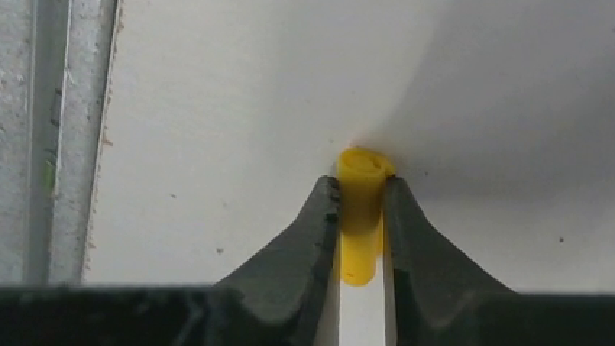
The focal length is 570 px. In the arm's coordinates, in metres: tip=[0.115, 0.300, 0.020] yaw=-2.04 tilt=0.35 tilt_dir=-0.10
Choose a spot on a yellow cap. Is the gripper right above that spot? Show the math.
Yellow cap: at (362, 170)
Where the gripper would land: (365, 182)
Offset right in the image: about 0.000 m
Offset up in the image: about 0.010 m
Image right, in the arm's axes = (cos(yaw), sin(yaw)) = (cos(-2.04), sin(-2.04)) = (-0.452, -0.892)
Image up, in the arm's axes = (-sin(yaw), cos(yaw)) = (0.892, -0.452)
Move = offset right * image right + offset up * image up = 0.000 * (-0.452, -0.892) + 0.010 * (0.892, -0.452) = (0.009, -0.005) m
Target = tip + move = (0.115, 0.300) + (0.009, -0.005) = (0.124, 0.295) m
Distance to move = sqrt(0.009^2 + (-0.005)^2) = 0.010 m
Lined up (within 0.02 m)? 0.010 < 0.02, so yes
